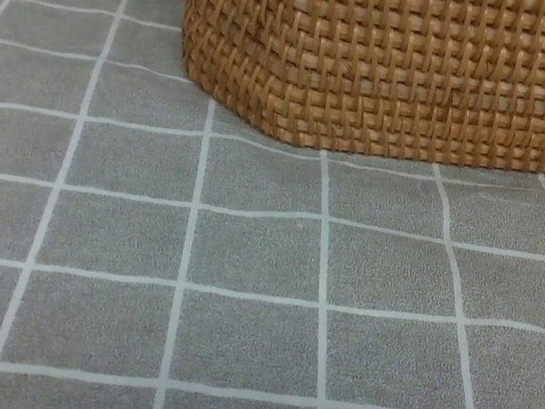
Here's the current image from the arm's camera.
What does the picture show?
It shows the lower part of a brown wicker object on a grey surface with a white grid pattern.
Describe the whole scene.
A brown woven wicker object, likely a basket, sits at the top right of the view. It rests on a grey surface patterned with white grid lines. The rest of the surface is empty.
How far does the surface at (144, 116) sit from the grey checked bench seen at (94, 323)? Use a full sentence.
Measured in 3D, the distance from the grey checked bench seen at (94, 323) to the surface at (144, 116) is 11.0 cm.
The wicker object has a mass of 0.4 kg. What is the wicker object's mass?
0.4 kg
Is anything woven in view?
Yes, there is a woven wicker object.
